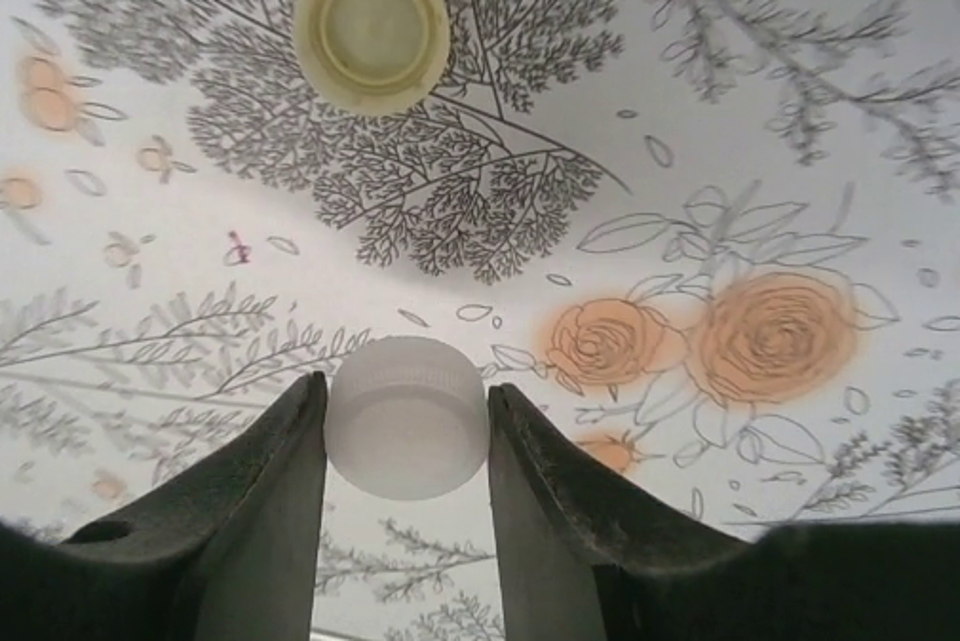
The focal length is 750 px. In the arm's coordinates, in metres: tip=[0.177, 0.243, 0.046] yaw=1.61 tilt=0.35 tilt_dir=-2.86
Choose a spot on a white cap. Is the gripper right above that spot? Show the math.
White cap: at (405, 425)
Spot straight below the gripper: (407, 393)
Gap right in the picture ≈ 0.001 m
Gap up in the picture ≈ 0.003 m
Picture right, in the arm's axes = (cos(yaw), sin(yaw)) = (cos(1.61), sin(1.61)) = (-0.039, 0.999)
Picture up, in the arm's axes = (-sin(yaw), cos(yaw)) = (-0.999, -0.039)
Move = gap right · picture right + gap up · picture up = 0.001 · (-0.039, 0.999) + 0.003 · (-0.999, -0.039) = (-0.003, 0.001) m
Goal = tip + move = (0.177, 0.243) + (-0.003, 0.001) = (0.174, 0.244) m
Distance to move = √((-0.003)² + 0.001²) = 0.003 m
Lined up (within 0.02 m)? 0.003 < 0.02, so yes
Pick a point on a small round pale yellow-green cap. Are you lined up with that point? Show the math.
Small round pale yellow-green cap: at (371, 25)
Spot straight below the gripper: (407, 393)
Gap right in the picture ≈ -0.012 m
Gap up in the picture ≈ 0.063 m
Picture right, in the arm's axes = (cos(yaw), sin(yaw)) = (cos(1.61), sin(1.61)) = (-0.039, 0.999)
Picture up, in the arm's axes = (-sin(yaw), cos(yaw)) = (-0.999, -0.039)
Move = gap right · picture right + gap up · picture up = -0.012 · (-0.039, 0.999) + 0.063 · (-0.999, -0.039) = (-0.062, -0.014) m
Goal = tip + move = (0.177, 0.243) + (-0.062, -0.014) = (0.115, 0.229) m
Distance to move = √((-0.062)² + (-0.014)²) = 0.064 m
Lined up (within 0.02 m)? 0.064 ≥ 0.02, so no
